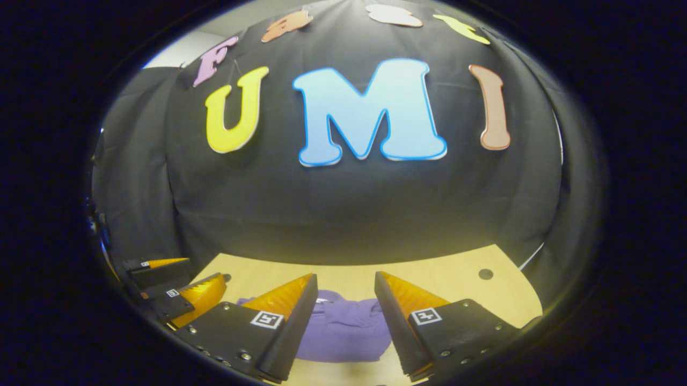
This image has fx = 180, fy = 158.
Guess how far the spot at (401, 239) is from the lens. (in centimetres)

48.2 cm.

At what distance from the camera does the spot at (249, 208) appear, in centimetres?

49.6 cm.

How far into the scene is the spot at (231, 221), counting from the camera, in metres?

0.526 m.

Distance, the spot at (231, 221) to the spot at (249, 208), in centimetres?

12.8 cm.

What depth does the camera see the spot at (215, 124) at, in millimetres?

424 mm.

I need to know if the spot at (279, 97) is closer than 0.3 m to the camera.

No.

